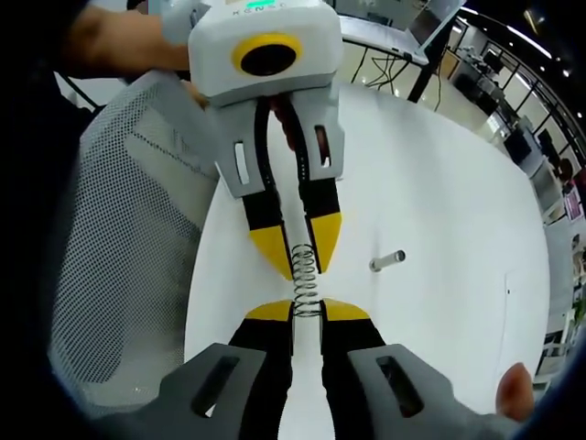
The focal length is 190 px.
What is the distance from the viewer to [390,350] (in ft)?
0.169

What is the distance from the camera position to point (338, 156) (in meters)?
0.115

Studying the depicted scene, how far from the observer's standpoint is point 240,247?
0.699 ft

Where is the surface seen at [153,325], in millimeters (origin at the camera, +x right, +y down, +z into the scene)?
(-194, 143, 170)

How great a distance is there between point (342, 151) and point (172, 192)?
0.736 ft

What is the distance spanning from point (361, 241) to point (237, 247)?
0.147m

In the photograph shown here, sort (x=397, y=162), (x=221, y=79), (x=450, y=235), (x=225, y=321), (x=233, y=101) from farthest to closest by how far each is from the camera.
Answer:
(x=397, y=162) → (x=450, y=235) → (x=225, y=321) → (x=233, y=101) → (x=221, y=79)

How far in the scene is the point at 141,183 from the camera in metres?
0.167

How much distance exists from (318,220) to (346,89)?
393 mm

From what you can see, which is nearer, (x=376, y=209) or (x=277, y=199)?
(x=277, y=199)

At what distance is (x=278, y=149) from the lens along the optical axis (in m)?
0.273

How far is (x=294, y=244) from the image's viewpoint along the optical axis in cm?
22.0

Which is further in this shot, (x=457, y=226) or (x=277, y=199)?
(x=457, y=226)

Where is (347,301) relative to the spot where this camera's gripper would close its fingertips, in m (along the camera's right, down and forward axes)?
(0.049, 0.032, 0.073)

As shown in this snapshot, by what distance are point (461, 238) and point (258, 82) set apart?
1.151 ft

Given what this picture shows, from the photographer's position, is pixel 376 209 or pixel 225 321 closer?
pixel 225 321

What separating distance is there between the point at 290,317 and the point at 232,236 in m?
0.152

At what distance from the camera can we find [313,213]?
0.122 meters

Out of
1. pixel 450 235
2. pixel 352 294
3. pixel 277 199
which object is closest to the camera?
pixel 277 199

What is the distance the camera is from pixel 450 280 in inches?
8.39

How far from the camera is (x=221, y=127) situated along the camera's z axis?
10.2 cm

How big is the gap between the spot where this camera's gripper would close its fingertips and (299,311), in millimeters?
7

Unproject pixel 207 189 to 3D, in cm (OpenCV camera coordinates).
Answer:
(-14.9, -4.5, 28.5)

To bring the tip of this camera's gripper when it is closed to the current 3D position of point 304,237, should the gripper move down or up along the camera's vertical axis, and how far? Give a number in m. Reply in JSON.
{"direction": "up", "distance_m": 0.038}

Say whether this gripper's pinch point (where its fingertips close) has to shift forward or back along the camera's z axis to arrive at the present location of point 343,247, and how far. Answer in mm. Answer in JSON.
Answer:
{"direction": "forward", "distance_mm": 97}

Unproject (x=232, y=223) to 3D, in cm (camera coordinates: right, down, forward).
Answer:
(-8.2, 0.7, 22.4)

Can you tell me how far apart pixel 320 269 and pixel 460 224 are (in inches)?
11.35
